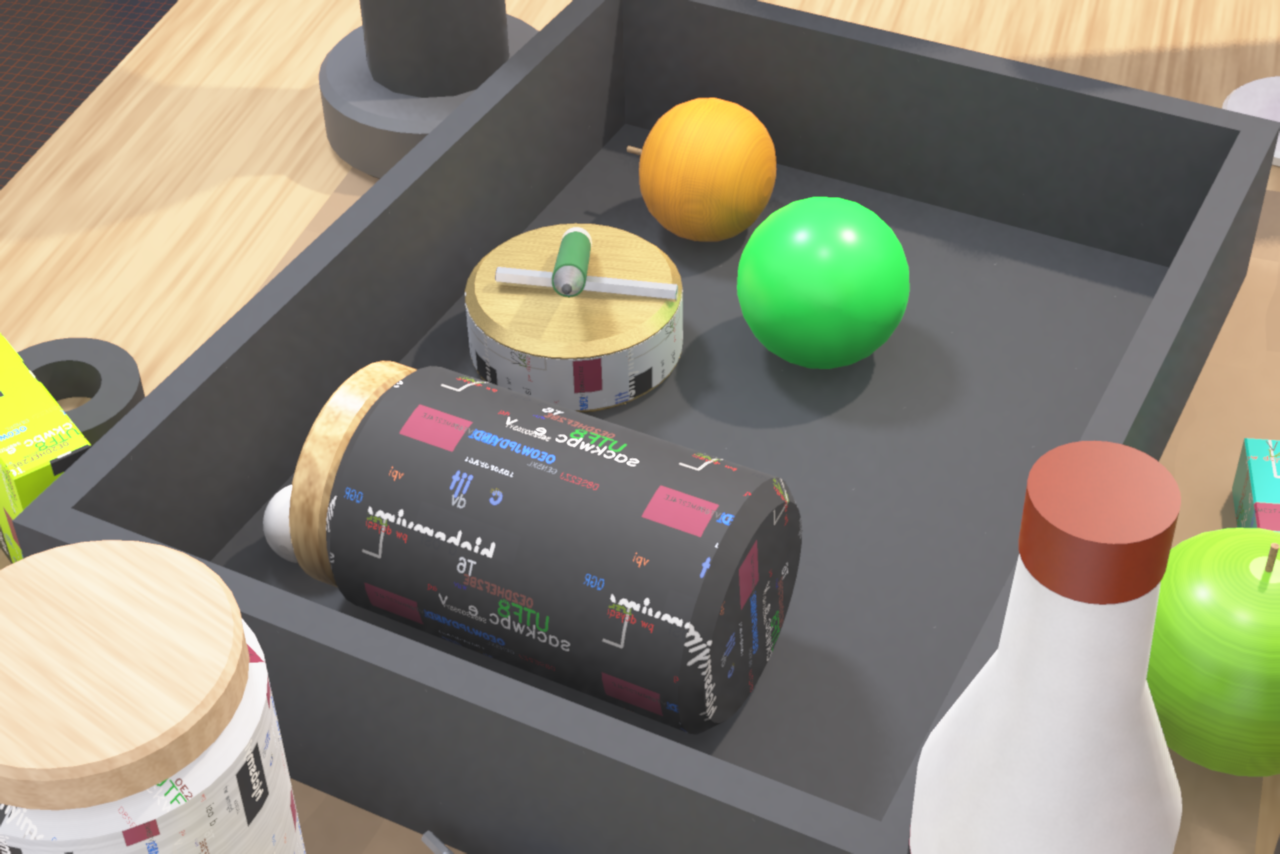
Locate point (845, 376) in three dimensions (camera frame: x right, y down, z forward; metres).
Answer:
(0.081, -0.020, 0.775)

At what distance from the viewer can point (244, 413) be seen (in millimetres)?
695

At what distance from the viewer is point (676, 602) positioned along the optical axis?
586 millimetres

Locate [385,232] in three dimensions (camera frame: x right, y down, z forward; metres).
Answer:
(-0.097, -0.074, 0.747)

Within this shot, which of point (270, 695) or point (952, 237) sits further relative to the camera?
point (952, 237)

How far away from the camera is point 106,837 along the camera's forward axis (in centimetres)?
46.9

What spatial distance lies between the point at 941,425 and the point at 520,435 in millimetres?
200

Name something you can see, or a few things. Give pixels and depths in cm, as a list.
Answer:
- ball (823, 283): 73.3 cm
- jar (549, 540): 60.2 cm

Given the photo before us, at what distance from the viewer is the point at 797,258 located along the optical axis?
736 millimetres

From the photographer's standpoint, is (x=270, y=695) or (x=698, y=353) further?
(x=698, y=353)

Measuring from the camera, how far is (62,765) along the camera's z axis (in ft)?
1.506

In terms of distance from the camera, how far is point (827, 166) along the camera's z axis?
34.52 inches

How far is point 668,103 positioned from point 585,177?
0.053 m

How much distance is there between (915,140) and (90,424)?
363 millimetres

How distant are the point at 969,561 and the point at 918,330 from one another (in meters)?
0.132

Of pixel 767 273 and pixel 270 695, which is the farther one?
pixel 767 273

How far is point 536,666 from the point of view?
0.623 m

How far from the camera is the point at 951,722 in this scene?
0.444 metres
